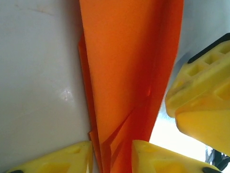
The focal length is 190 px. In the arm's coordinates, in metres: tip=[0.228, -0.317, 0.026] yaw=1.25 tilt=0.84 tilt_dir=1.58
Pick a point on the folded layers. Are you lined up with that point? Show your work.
Folded layers: pixel (128, 61)
Going straight down, the gripper lands at: (103, 145)
Offset right in the picture ≈ 0.021 m
Offset up in the picture ≈ 0.042 m
Picture right, in the arm's axes = (cos(yaw), sin(yaw)) = (cos(1.25), sin(1.25)) = (0.315, 0.949)
Picture up, in the arm's axes = (-sin(yaw), cos(yaw)) = (-0.949, 0.315)
Move = offset right * picture right + offset up * picture up = 0.021 * (0.315, 0.949) + 0.042 * (-0.949, 0.315) = (-0.033, 0.033) m
New position = tip + move = (0.228, -0.317) + (-0.033, 0.033) = (0.195, -0.284) m
Distance to move = sqrt((-0.033)^2 + 0.033^2) = 0.047 m
Lined up (within 0.02 m)? 0.047 >= 0.02, so no
